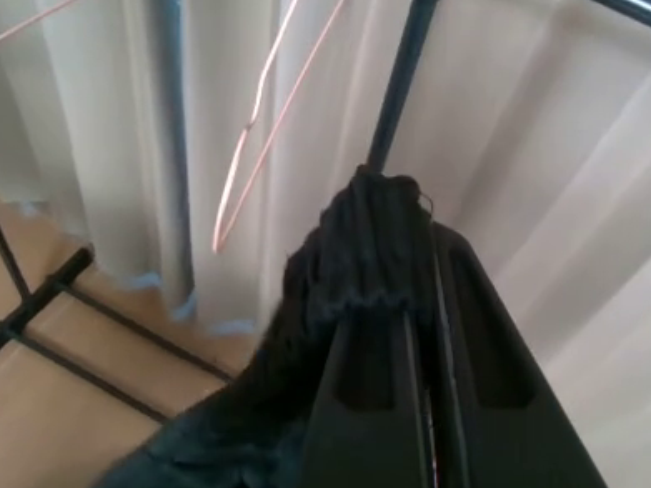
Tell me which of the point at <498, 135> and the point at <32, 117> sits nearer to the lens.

The point at <498, 135>.

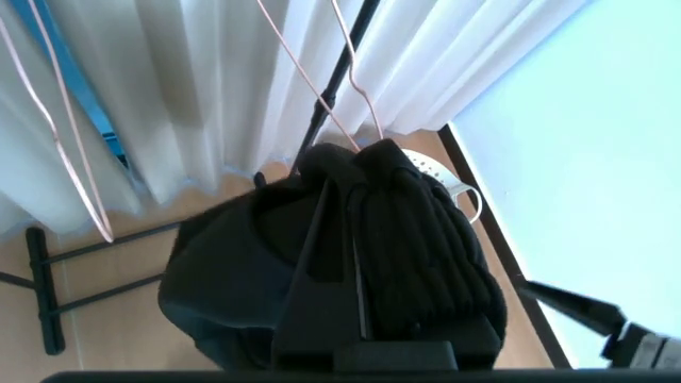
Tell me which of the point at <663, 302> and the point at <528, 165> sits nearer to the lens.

The point at <663, 302>.

